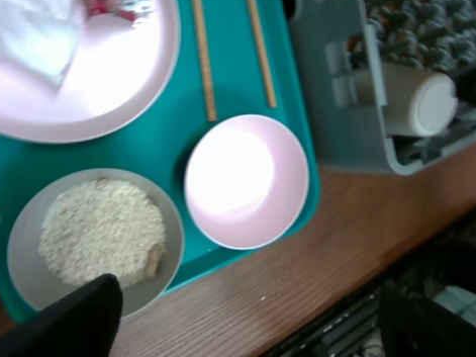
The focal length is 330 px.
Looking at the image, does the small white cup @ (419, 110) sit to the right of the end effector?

yes

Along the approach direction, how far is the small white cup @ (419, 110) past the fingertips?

21.3 centimetres

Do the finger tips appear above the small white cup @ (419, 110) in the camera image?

no

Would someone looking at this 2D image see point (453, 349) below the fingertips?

yes

